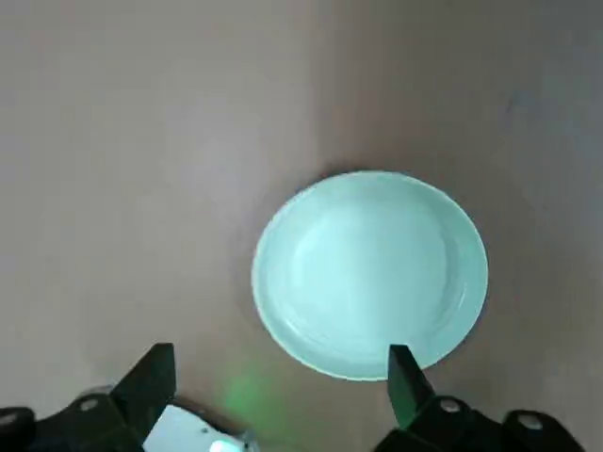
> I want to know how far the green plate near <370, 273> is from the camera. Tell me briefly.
The green plate near <370, 273> is at a depth of 32 cm.
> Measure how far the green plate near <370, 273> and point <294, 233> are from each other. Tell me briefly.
The vector from the green plate near <370, 273> to point <294, 233> has a length of 8 cm.
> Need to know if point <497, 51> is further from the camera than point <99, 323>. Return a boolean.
false
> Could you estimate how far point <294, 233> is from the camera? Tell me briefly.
The depth of point <294, 233> is 31 cm.
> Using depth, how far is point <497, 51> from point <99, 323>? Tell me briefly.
The straight-line distance between point <497, 51> and point <99, 323> is 43 cm.
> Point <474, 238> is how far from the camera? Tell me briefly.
From where the picture was taken, point <474, 238> is about 29 cm away.
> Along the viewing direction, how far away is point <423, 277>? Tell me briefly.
Relative to the camera, point <423, 277> sits at a depth of 32 cm.
